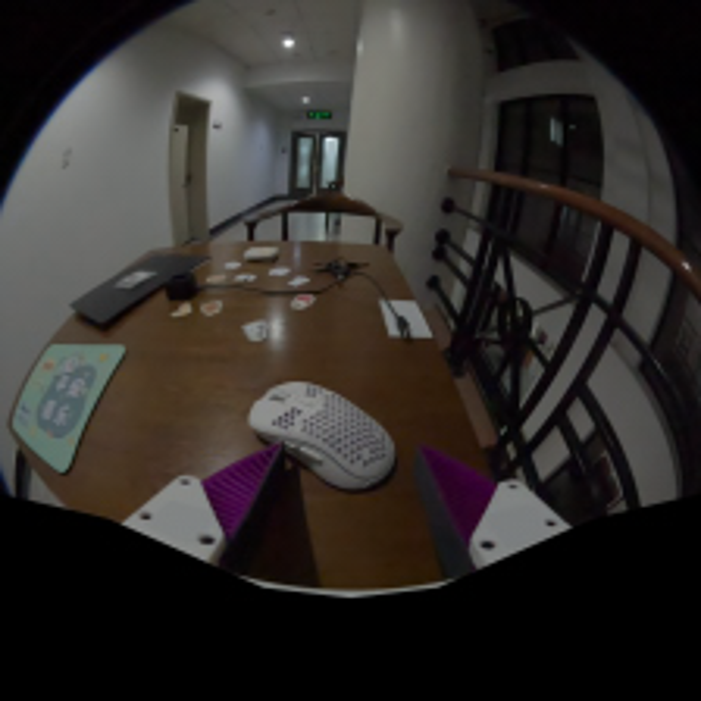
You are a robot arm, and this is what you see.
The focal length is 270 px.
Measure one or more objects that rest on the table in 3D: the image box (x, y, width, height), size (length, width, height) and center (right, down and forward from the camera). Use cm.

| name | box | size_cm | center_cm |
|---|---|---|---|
| white computer mouse | [250, 382, 144, 109] | [11.0, 5.3, 3.9] | [-2.2, 6.5, 20.0] |

